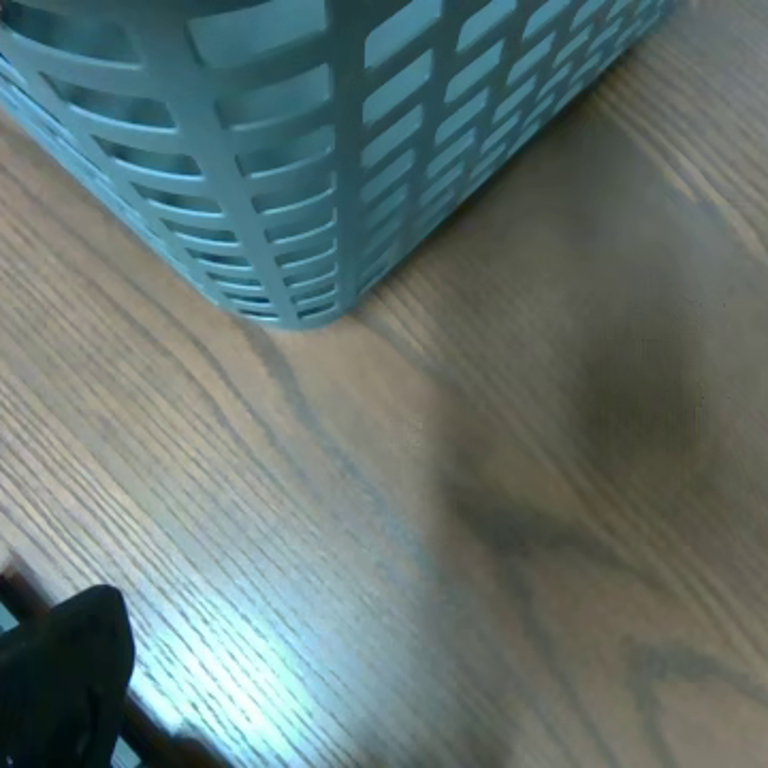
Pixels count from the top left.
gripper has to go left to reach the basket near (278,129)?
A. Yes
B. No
A
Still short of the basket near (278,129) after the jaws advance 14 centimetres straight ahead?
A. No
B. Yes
A
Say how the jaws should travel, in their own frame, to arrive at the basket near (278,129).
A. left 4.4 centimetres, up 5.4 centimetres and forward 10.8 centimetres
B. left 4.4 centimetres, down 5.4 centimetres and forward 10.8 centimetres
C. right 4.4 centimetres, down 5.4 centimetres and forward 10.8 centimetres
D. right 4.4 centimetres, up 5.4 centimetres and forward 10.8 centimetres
A
